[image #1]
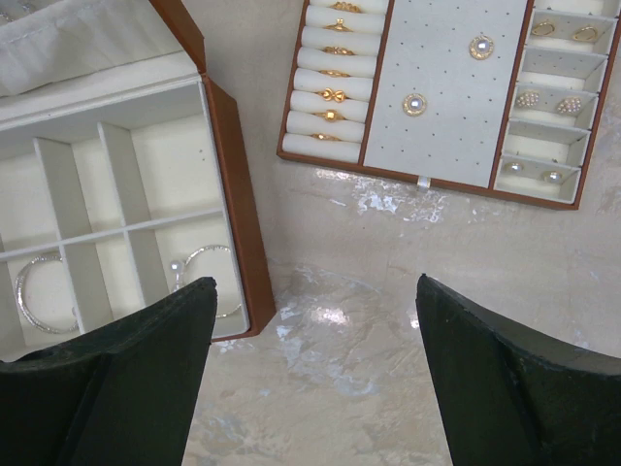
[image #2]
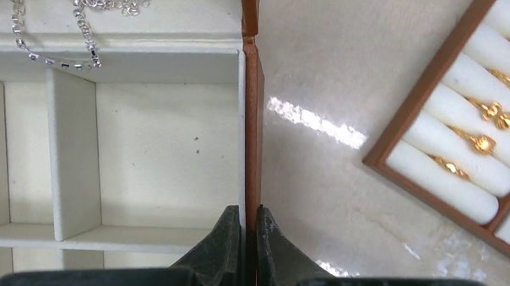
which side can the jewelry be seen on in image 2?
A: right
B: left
A
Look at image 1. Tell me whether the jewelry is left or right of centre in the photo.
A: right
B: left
B
